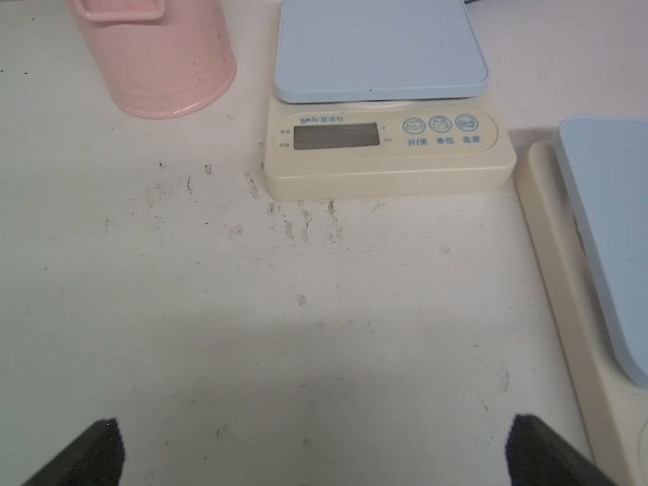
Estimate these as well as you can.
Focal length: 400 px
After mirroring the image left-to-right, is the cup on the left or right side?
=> right
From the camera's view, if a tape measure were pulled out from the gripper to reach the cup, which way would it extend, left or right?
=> left
